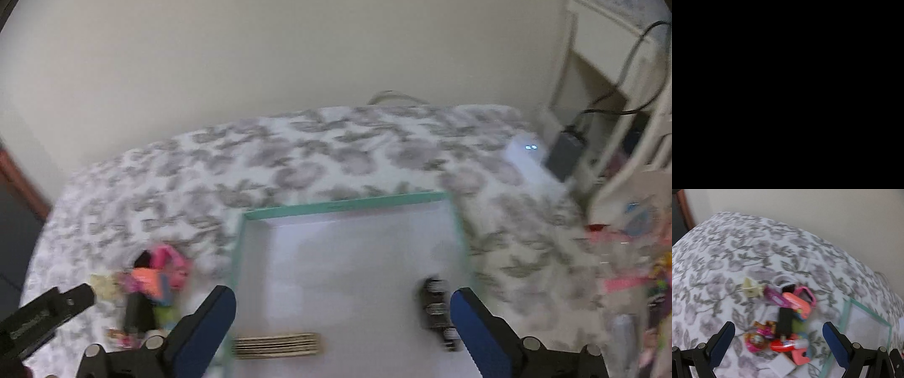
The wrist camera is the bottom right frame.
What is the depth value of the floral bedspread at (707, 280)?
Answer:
From the viewpoint of this photo, the floral bedspread at (707, 280) is 259 mm away.
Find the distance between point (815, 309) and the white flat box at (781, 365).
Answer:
Point (815, 309) and the white flat box at (781, 365) are 154 mm apart.
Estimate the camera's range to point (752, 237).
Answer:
Seen from the camera, point (752, 237) lies at a depth of 375 mm.
